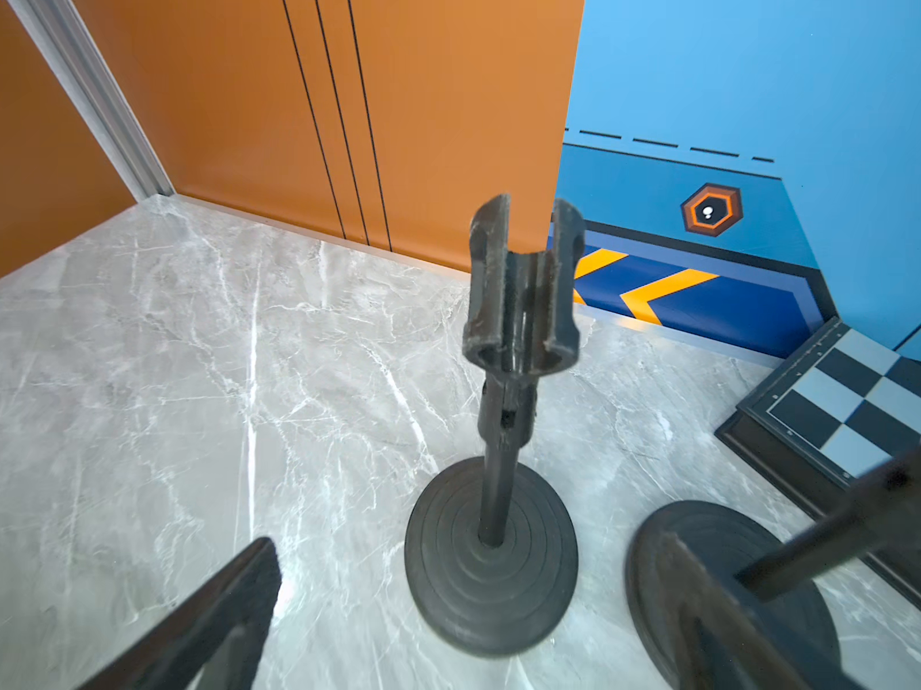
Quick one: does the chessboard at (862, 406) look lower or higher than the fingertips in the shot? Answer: higher
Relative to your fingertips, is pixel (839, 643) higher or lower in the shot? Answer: lower
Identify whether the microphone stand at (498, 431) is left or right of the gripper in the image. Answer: right
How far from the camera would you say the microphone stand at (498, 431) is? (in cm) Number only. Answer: 15.6
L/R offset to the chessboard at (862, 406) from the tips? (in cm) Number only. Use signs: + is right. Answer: 29.0
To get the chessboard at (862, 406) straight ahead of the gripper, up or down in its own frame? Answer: down
